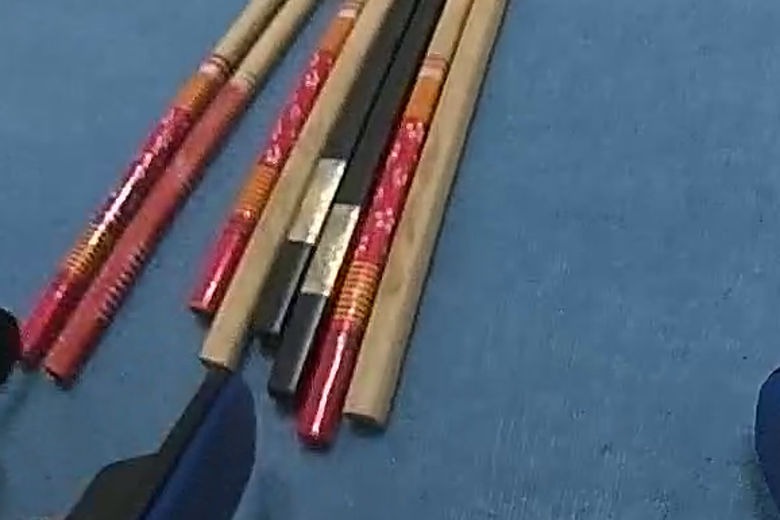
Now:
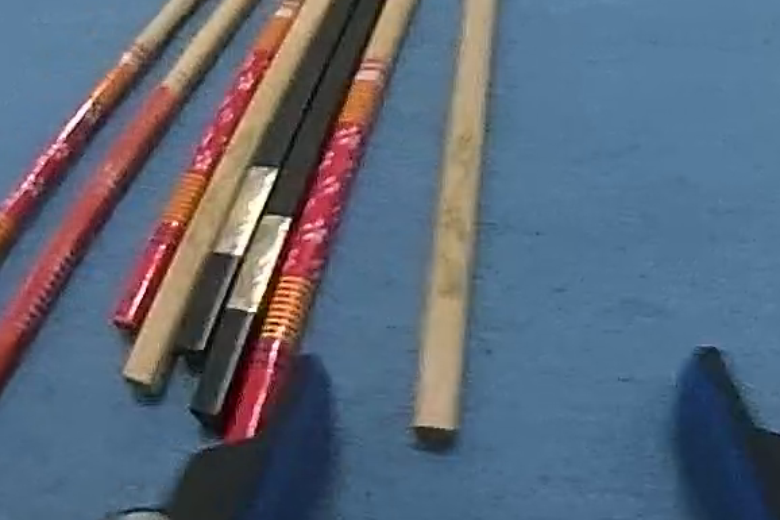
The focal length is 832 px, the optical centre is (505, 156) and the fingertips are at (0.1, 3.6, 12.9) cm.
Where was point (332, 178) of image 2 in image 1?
[400, 170]
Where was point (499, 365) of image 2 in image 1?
[560, 345]
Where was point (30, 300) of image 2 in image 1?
[106, 287]
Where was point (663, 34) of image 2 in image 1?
[714, 31]
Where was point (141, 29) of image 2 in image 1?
[222, 32]
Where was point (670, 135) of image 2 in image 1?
[722, 127]
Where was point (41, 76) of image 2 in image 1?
[110, 77]
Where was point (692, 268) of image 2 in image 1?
[747, 252]
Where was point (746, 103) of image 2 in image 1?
out of view
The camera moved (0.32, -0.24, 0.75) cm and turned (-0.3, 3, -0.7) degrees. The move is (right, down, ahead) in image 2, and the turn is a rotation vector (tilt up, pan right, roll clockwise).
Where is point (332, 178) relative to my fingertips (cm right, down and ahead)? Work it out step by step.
In image 1: (400, 170)
Lens distortion: small
Without the rotation = (400, 170) rotated by (0.3, -3, 0.7) degrees = (355, 164)
Disparity in x = 355 - 332 = 23 px
Pixels from centre = 355 - 505 = -150 px
Depth = (focal length * move right - pixels from centre * move ahead) / disparity = (832 * 0.32 - (-150) * 0.75) / 23 = (266.24 - (-112.5)) / 23 = 378.74 / 23 = 16.5 cm
Right of the camera = (x - centre x) * depth / focal length = (332 - 505) * 16.5 / 832 = -3.4 cm
Down from the camera = (y - centre y) * depth / focal length = (178 - 156) * 16.5 / 832 = 0.4 cm
Offset = (right, down, depth) - fingertips = (-3.4, 0.4, 16.5) - (0.1, 3.6, 12.9) = (-3.5, -3.2, 3.6) cm
Between the fingers? no
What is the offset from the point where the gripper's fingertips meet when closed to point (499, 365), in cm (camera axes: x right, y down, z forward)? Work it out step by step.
In image 1: (560, 345)
Lens distortion: small
Without the rotation = (560, 345) rotated by (0.3, -3, 0.7) degrees = (514, 340)
Disparity in y = 340 - 365 = -25 px
Pixels from centre = 340 - 156 = 184 px
Depth = (focal length * move down - pixels from centre * move ahead) / disparity = (832 * (-0.24) - 184 * 0.75) / (-25) = (-199.68 - 138) / (-25) = -337.68 / (-25) = 13.5 cm
Right of the camera = (x - centre x) * depth / focal length = (499 - 505) * 13.5 / 832 = -0.1 cm
Down from the camera = (y - centre y) * depth / focal length = (365 - 156) * 13.5 / 832 = 3.4 cm
Offset = (right, down, depth) - fingertips = (-0.1, 3.4, 13.5) - (0.1, 3.6, 12.9) = (-0.2, -0.2, 0.6) cm
Between the fingers? maybe
